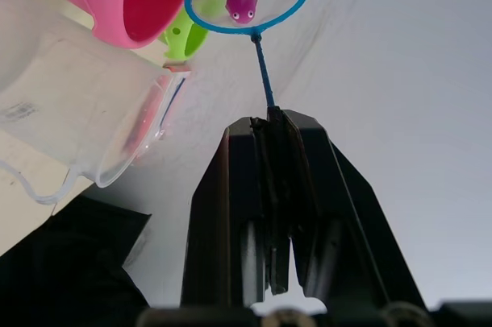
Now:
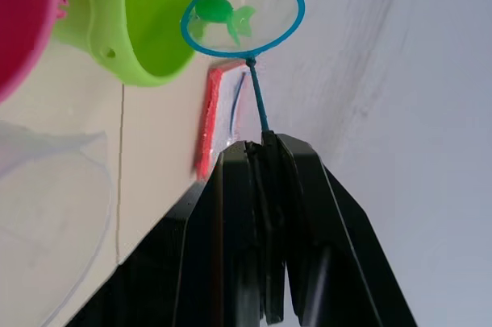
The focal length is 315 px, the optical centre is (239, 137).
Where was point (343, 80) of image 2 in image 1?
hidden
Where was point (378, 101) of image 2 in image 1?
hidden
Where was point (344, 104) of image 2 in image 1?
hidden
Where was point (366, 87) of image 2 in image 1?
hidden
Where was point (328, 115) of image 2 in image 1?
hidden
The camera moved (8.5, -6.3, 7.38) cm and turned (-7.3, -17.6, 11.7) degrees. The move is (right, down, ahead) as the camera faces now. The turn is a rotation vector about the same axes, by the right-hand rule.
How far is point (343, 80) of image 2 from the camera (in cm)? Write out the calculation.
In image 1: hidden, so can't triangulate
Estimated depth ≈ 66.7 cm
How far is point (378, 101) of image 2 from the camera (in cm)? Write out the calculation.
In image 1: hidden, so can't triangulate
Estimated depth ≈ 62.9 cm
